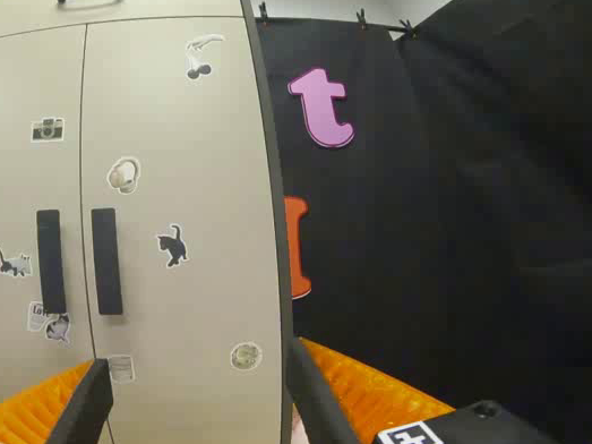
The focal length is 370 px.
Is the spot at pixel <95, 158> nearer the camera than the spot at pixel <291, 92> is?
Yes
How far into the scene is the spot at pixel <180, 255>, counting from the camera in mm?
446
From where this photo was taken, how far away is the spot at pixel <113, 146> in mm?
425
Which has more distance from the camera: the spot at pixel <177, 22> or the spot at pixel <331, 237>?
spot at pixel <331, 237>
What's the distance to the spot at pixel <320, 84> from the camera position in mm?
1073
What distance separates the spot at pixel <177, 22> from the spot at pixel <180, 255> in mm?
415
